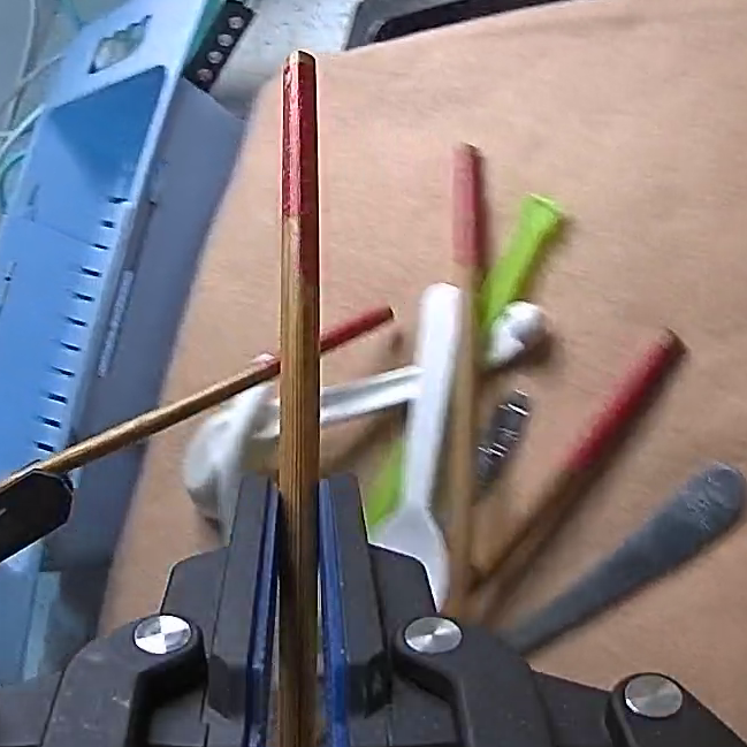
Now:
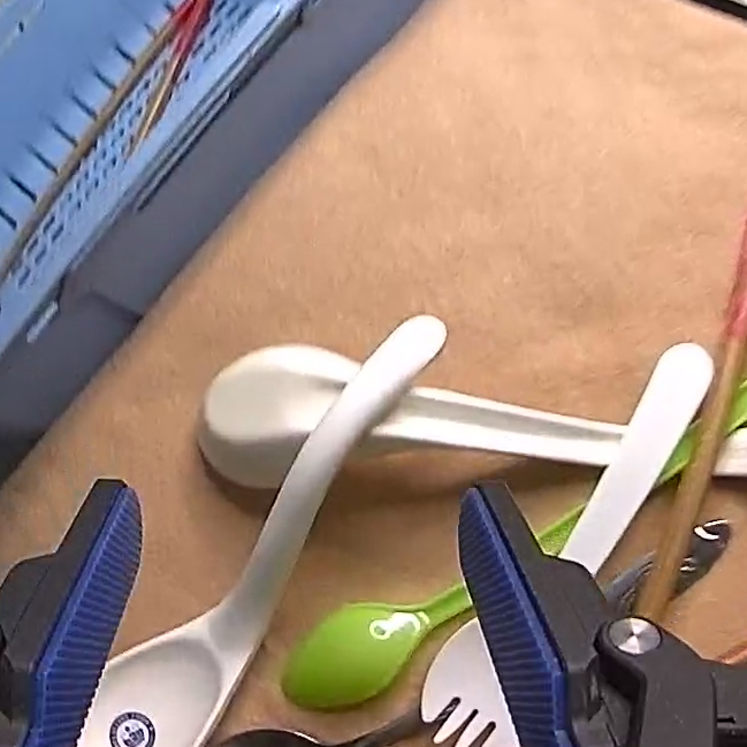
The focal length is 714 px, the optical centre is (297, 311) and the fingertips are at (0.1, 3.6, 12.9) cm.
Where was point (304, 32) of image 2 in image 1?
[161, 208]
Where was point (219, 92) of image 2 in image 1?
[118, 276]
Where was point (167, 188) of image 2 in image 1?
[119, 353]
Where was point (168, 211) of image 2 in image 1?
[128, 367]
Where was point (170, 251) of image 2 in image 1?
[145, 393]
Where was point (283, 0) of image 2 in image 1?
[132, 195]
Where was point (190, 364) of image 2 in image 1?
[178, 459]
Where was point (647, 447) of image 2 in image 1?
[433, 375]
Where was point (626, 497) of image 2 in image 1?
[430, 420]
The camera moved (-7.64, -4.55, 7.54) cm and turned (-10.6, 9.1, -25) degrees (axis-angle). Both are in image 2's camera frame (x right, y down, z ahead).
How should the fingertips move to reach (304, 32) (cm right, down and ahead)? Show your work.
Match in image 1: (161, 208)
Lens distortion: large, but it mostly cancels out here
Without the rotation = (161, 208) rotated by (10.6, -9.1, 25) degrees = (125, -15)
Disparity in x = 125 - 304 = -179 px
Pixels from centre = 125 - 297 = -172 px
Depth = (focal length * move right - pixels from centre * move ahead) / disparity = (714 * (-7.64) - (-172) * 7.54) / (-179) = (-5454.96 - (-1296.88)) / (-179) = -4158.08 / (-179) = 23.2 cm
Right of the camera: about 0.2 cm
Down from the camera: about -9.6 cm
Offset = (right, down, depth) - fingertips = (0.2, -9.6, 23.2) - (0.1, 3.6, 12.9) = (0.1, -13.2, 10.3) cm
Would closing now pinch that exact spot? no
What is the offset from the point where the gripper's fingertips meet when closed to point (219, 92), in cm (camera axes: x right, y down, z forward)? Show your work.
Match in image 1: (118, 276)
Lens distortion: small
Without the rotation = (118, 276) rotated by (10.6, -9.1, 25) degrees = (51, 33)
Disparity in x = 51 - 219 = -168 px
Pixels from centre = 51 - 297 = -246 px
Depth = (focal length * move right - pixels from centre * move ahead) / disparity = (714 * (-7.64) - (-246) * 7.54) / (-168) = (-5454.96 - (-1854.84)) / (-168) = -3600.12 / (-168) = 21.4 cm
Right of the camera: about -2.4 cm
Down from the camera: about -6.8 cm
Offset = (right, down, depth) - fingertips = (-2.4, -6.8, 21.4) - (0.1, 3.6, 12.9) = (-2.5, -10.4, 8.5) cm
Would closing now pinch that exact spot? no
